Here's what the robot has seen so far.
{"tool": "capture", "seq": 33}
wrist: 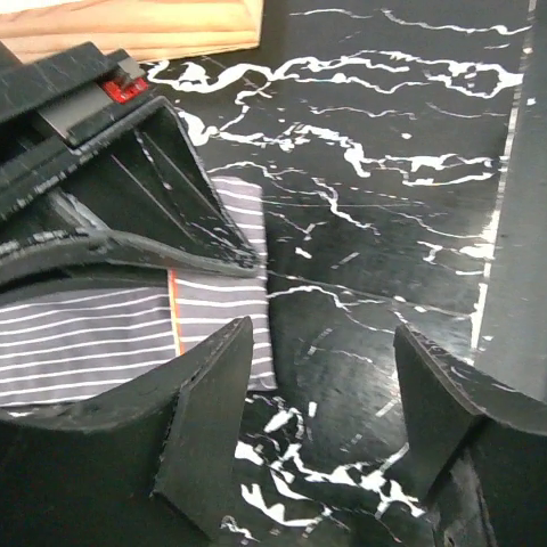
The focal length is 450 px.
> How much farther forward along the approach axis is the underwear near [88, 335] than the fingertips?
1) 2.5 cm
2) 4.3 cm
2)
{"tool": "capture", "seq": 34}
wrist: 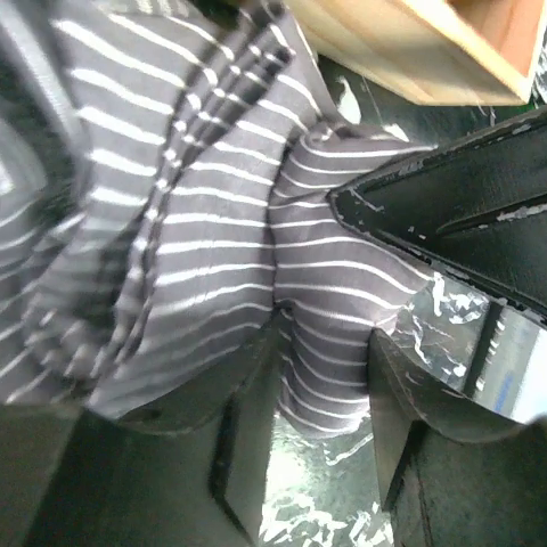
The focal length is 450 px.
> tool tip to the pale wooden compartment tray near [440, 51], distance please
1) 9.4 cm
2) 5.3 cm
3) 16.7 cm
1)
